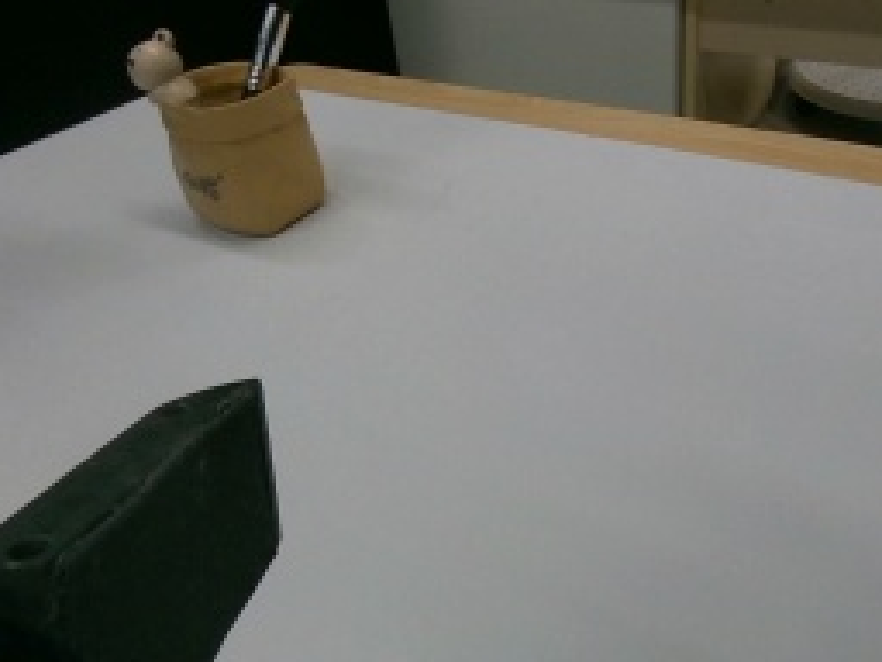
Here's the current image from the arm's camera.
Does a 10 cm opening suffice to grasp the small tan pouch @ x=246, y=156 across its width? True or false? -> True.
